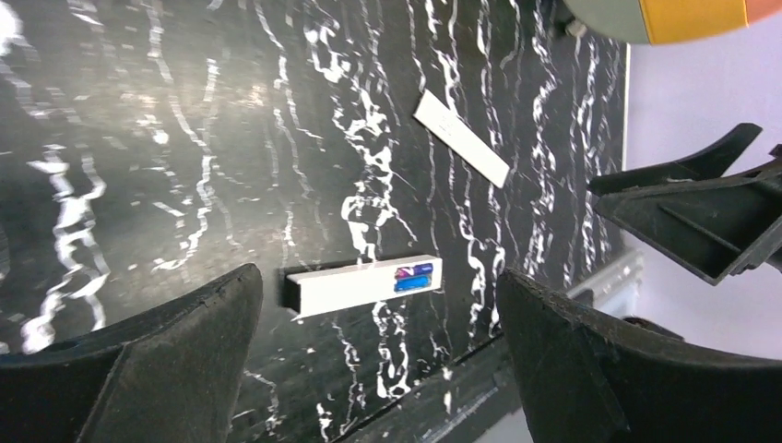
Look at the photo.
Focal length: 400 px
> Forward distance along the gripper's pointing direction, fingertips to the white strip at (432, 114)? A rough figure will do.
238 millimeters.
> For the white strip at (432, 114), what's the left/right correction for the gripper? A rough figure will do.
Right: 48 millimeters.
